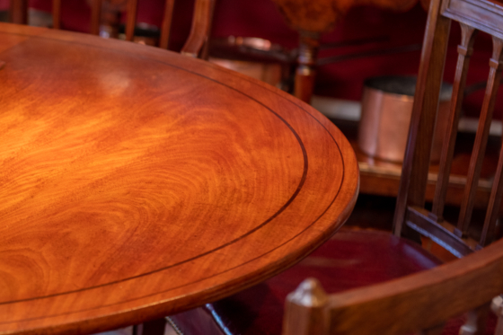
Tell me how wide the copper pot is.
approx. 0.23 m
